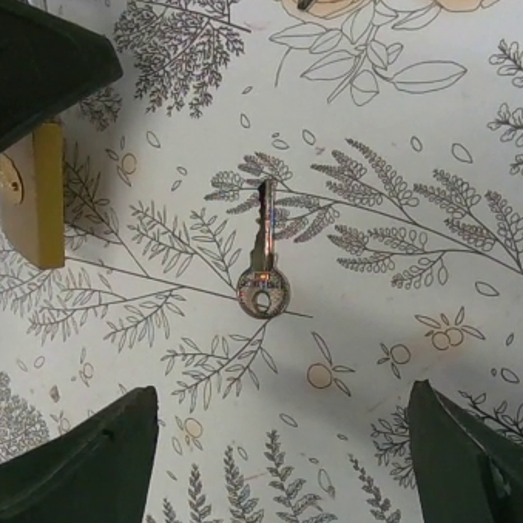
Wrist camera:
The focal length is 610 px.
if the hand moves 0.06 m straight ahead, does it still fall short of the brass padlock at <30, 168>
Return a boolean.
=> true
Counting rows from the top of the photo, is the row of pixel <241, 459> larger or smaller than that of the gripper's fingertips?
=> larger
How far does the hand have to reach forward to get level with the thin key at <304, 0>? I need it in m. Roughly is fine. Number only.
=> 0.11
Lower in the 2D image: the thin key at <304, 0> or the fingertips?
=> the fingertips
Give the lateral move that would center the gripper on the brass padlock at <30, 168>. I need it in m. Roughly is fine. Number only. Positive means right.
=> -0.08
